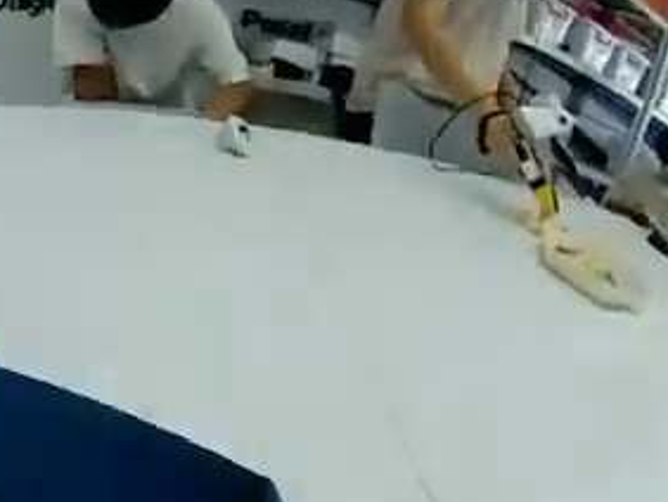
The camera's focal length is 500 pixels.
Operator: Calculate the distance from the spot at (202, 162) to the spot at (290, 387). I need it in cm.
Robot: About 46 cm
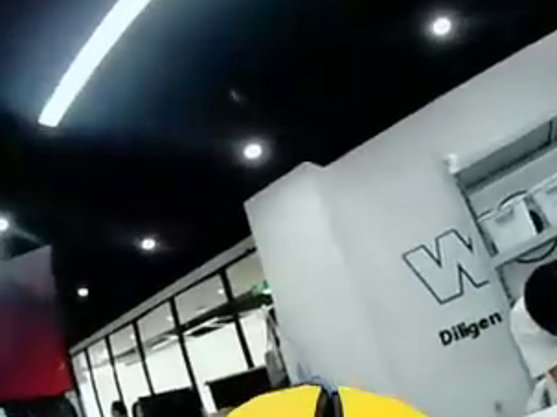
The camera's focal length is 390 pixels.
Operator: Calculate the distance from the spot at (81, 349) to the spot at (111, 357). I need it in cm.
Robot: About 116 cm
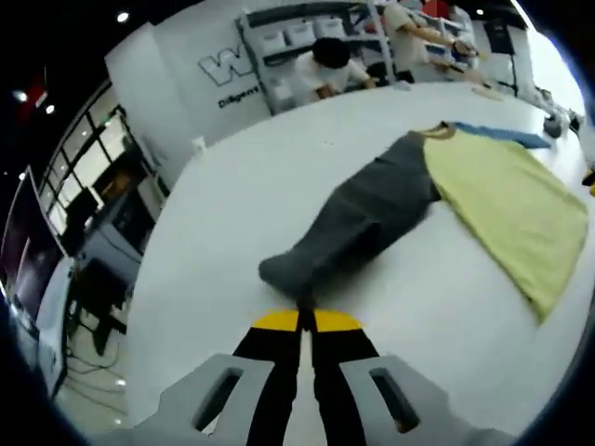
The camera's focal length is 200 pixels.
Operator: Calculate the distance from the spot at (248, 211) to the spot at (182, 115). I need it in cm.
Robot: About 230 cm
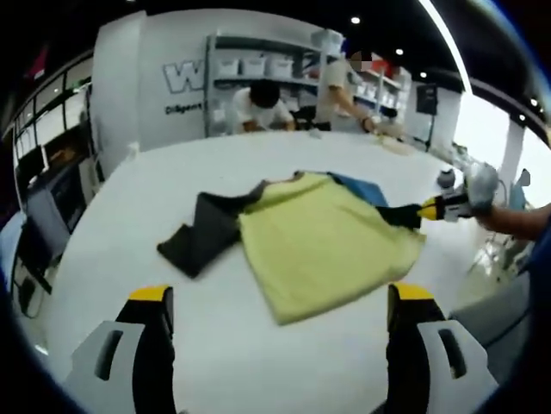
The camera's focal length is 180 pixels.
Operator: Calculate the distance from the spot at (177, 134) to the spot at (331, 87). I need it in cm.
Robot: About 210 cm
